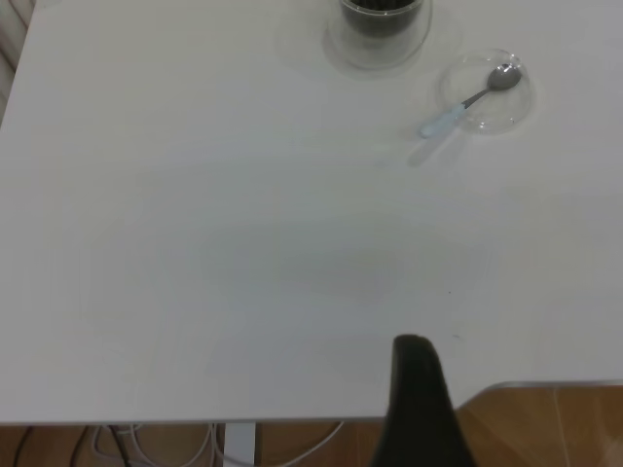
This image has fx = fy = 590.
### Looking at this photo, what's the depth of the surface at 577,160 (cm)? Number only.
53.8

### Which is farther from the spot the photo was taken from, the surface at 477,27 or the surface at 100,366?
surface at 477,27

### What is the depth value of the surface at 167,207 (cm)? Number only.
54.1

